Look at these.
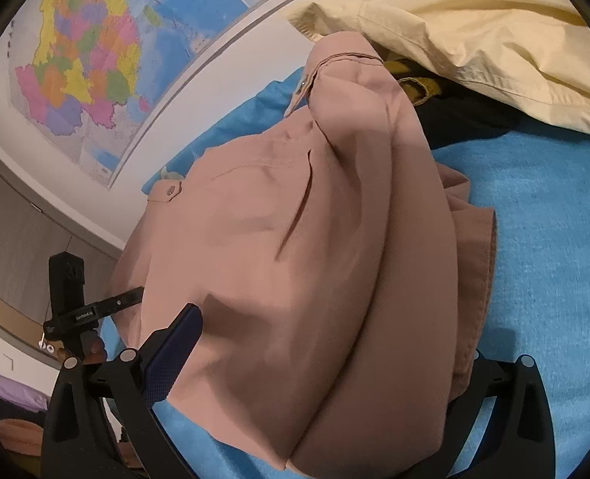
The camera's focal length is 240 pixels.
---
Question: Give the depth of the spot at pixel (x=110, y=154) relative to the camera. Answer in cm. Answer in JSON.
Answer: {"answer_cm": 48.4}

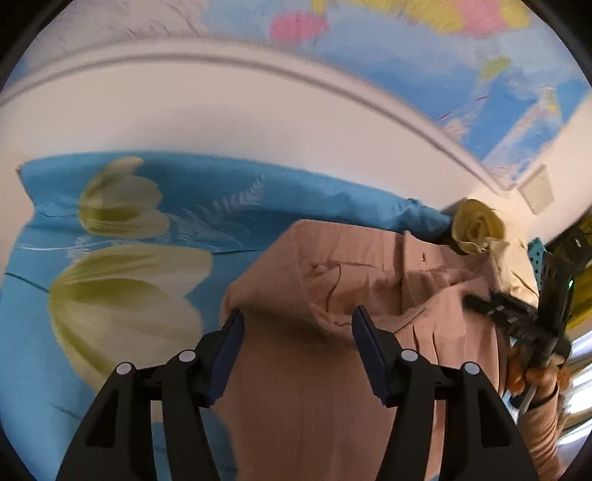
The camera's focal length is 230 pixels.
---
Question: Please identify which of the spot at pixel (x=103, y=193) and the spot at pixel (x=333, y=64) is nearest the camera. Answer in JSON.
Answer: {"answer": "spot at pixel (x=333, y=64)"}

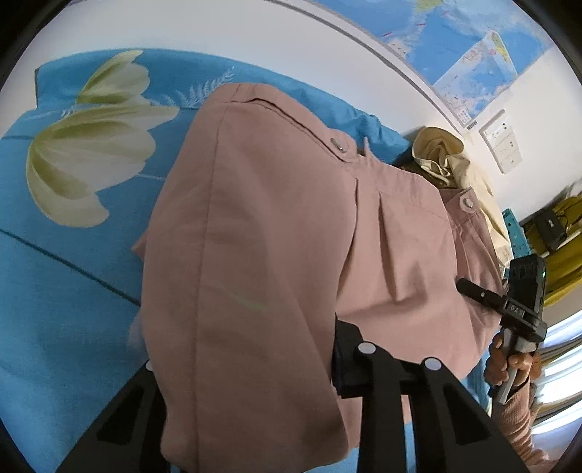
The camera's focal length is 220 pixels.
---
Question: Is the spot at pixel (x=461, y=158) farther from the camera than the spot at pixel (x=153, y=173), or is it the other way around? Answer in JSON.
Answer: {"answer": "spot at pixel (x=461, y=158)"}

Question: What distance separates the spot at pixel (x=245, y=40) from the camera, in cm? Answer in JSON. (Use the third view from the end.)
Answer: {"answer_cm": 22.6}

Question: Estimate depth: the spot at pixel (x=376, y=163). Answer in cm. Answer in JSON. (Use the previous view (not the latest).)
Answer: {"answer_cm": 21.6}

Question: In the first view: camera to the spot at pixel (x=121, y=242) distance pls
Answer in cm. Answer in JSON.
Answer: {"answer_cm": 119.7}

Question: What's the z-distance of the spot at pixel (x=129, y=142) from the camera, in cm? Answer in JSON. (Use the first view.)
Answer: {"answer_cm": 43.8}

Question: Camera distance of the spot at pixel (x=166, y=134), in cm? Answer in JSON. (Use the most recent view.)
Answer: {"answer_cm": 15.0}

